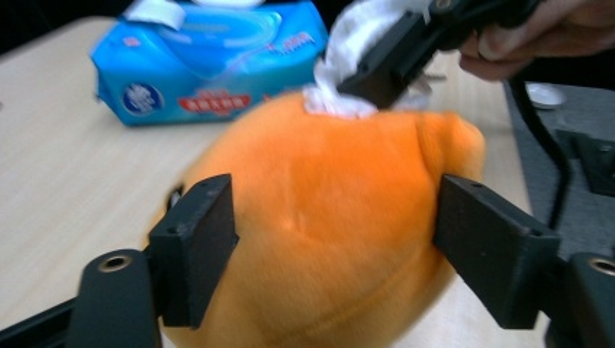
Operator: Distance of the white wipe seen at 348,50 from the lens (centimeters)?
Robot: Approximately 11cm.
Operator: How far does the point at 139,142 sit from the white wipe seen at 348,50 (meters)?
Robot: roughly 0.23m
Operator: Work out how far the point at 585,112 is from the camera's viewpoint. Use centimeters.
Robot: Estimated at 130cm.
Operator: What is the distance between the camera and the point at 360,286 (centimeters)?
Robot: I'd estimate 10cm.
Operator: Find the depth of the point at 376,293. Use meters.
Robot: It's about 0.10m away.
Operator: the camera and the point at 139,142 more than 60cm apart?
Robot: No
